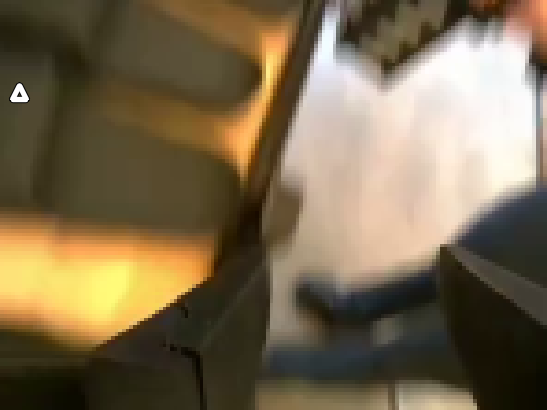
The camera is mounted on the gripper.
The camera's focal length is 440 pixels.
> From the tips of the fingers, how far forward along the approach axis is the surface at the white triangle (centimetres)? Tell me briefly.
Approximately 15.2 centimeters.
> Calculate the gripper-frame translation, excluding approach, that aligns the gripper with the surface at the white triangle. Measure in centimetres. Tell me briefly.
It needs 17.3 centimeters left and 2.4 centimeters up.
